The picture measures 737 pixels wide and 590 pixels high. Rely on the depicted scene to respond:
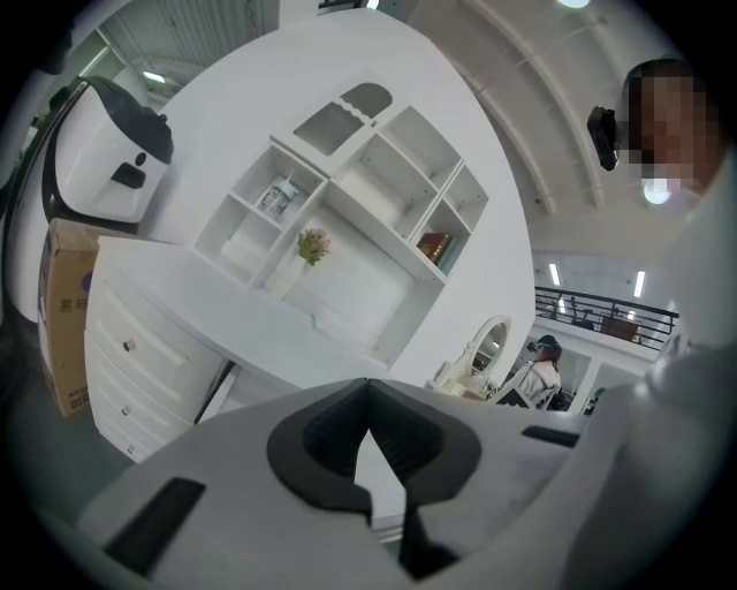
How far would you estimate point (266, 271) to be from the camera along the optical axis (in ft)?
2.084

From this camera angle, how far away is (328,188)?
2.088ft

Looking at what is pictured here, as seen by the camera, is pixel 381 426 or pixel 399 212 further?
pixel 399 212

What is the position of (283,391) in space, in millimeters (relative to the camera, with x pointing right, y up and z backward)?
(-195, -227, -355)

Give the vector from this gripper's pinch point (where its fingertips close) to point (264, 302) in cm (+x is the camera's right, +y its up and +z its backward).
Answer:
(-38.2, 2.5, -47.0)

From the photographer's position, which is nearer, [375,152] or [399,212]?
[375,152]

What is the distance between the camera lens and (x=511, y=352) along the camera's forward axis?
1609 mm

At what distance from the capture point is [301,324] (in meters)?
0.644

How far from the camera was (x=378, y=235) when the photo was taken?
31.68 inches

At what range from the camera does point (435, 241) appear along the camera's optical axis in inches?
34.81

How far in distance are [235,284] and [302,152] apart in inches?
20.93

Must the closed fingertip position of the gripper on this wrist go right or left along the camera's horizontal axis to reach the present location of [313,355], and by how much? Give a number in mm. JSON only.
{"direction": "left", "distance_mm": 161}

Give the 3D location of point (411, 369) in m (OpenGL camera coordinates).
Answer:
(0.303, -0.509, -1.110)

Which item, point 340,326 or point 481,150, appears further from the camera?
point 481,150

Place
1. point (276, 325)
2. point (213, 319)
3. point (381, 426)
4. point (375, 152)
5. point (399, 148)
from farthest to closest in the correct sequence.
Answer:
point (399, 148) > point (375, 152) > point (276, 325) > point (213, 319) > point (381, 426)

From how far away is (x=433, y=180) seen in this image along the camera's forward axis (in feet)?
2.906

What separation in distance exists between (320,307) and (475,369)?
1.522 m

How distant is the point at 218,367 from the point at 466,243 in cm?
105.5

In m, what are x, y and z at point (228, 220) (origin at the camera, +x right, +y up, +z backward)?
(-0.577, 0.309, -0.581)

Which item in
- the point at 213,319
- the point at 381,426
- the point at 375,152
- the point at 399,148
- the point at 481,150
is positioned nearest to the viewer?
the point at 381,426

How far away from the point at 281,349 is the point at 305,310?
48.0 cm

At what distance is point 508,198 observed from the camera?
4.056 feet

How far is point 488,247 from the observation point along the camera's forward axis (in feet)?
3.910

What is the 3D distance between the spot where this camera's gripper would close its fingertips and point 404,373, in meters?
1.125

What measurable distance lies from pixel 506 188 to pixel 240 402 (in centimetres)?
218.8

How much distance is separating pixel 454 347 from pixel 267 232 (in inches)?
56.41

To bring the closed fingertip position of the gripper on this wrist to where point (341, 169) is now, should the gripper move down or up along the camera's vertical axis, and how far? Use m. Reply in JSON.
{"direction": "up", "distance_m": 0.562}
